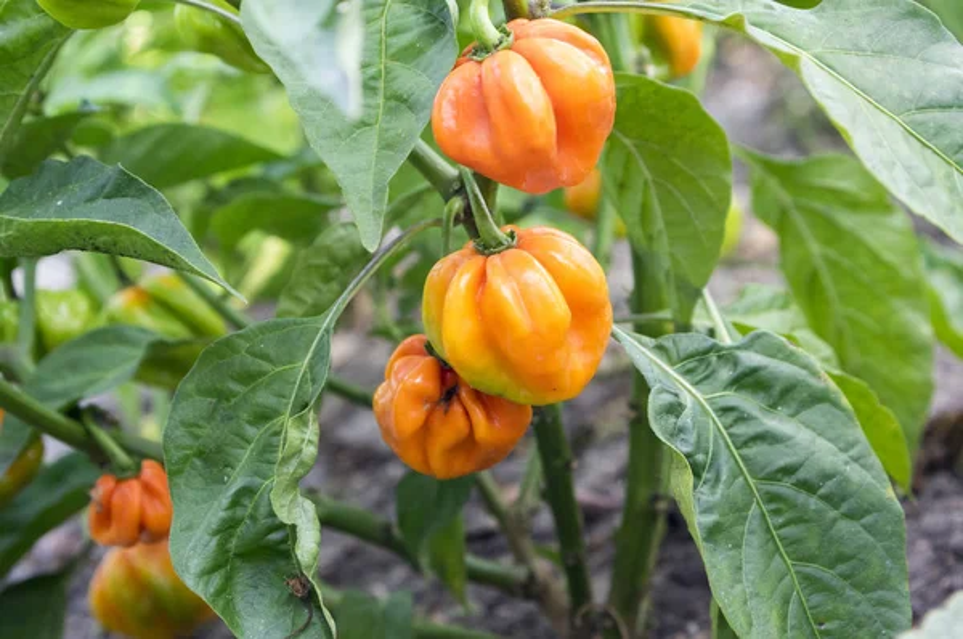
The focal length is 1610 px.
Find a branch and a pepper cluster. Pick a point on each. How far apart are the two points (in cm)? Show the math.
Branch: at (397, 545), depth: about 54.5 cm
Pepper cluster: at (516, 283), depth: about 39.1 cm
Gap across the image: about 9.3 cm
Depth gap = 54.5 - 39.1 = 15.4 cm
Total distance = sqrt(gap across the image^2 + depth gap^2) = sqrt(9.3^2 + 15.4^2) = 18.0 cm
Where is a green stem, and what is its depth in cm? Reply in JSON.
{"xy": [641, 477], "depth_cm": 52.6}
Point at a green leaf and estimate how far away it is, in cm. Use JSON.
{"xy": [853, 273], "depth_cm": 53.7}
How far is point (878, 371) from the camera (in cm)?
53.9
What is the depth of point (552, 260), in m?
0.396
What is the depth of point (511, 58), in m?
0.383
